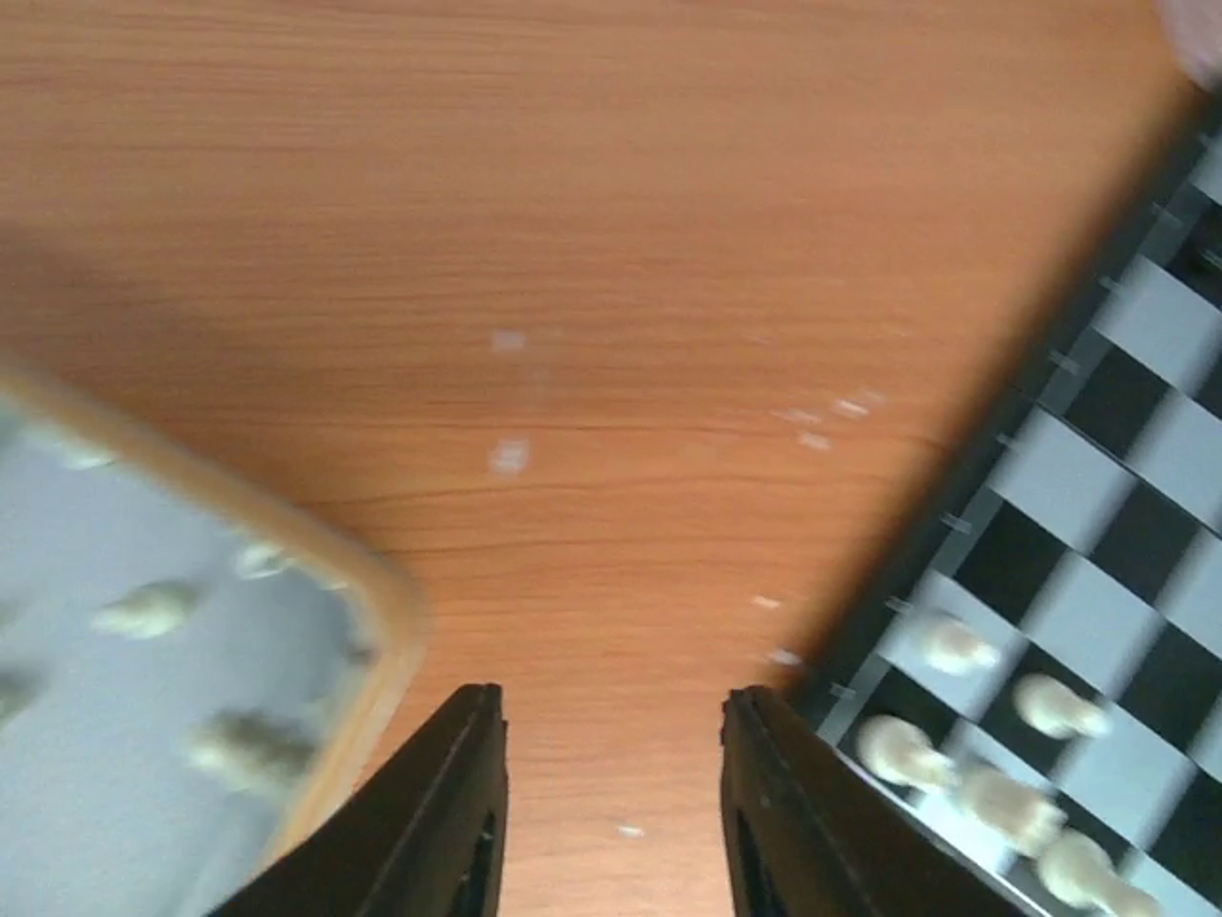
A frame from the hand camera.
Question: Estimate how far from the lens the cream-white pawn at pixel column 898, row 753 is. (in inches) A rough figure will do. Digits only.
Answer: 8

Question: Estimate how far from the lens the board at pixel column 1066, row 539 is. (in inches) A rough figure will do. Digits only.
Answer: 9

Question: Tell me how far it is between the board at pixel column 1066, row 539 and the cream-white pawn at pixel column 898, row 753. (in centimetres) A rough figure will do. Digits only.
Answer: 9

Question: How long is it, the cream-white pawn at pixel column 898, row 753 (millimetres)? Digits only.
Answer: 27

